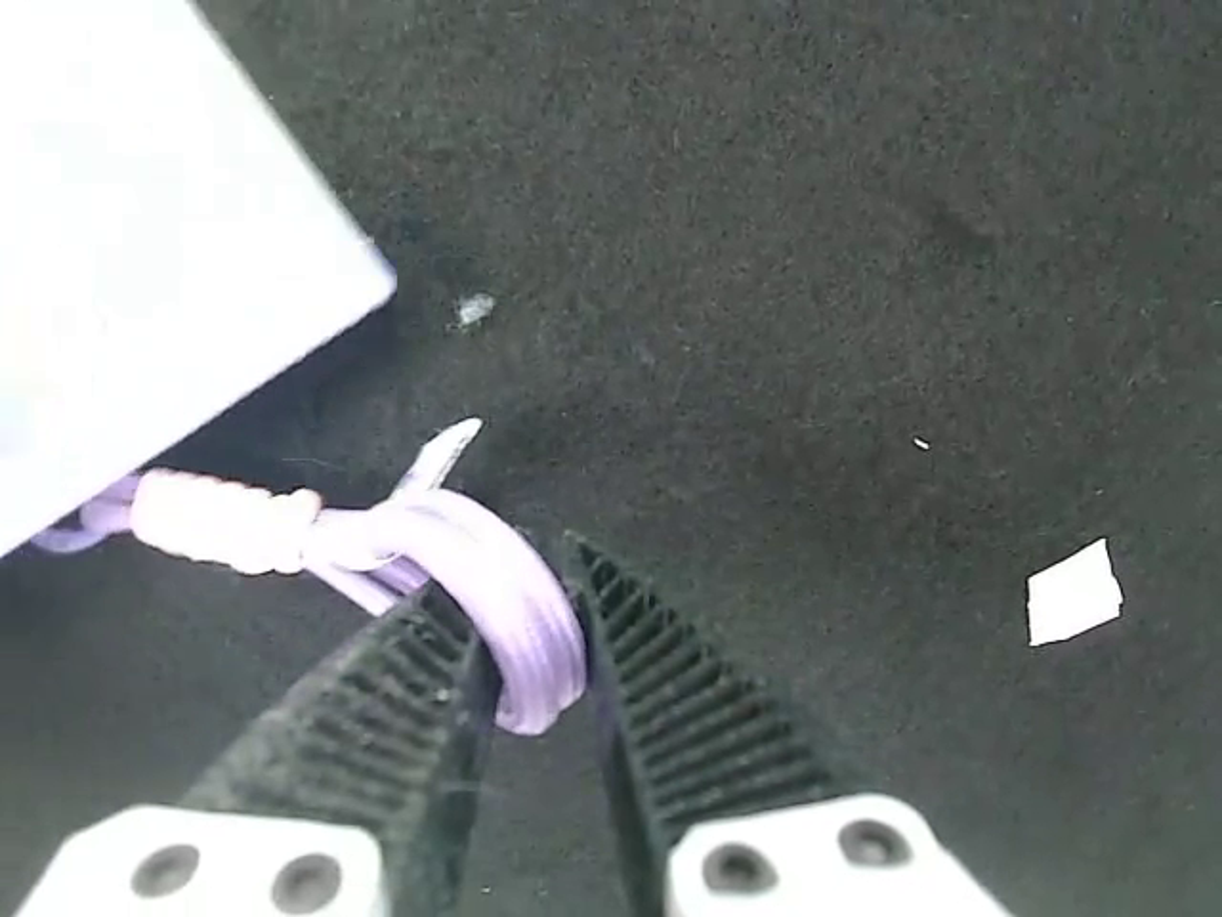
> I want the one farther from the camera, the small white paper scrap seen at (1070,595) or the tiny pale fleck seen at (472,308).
The small white paper scrap.
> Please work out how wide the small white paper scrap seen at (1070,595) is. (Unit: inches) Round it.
1 inch.
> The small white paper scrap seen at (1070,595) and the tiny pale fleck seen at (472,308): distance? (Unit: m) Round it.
0.16 meters.
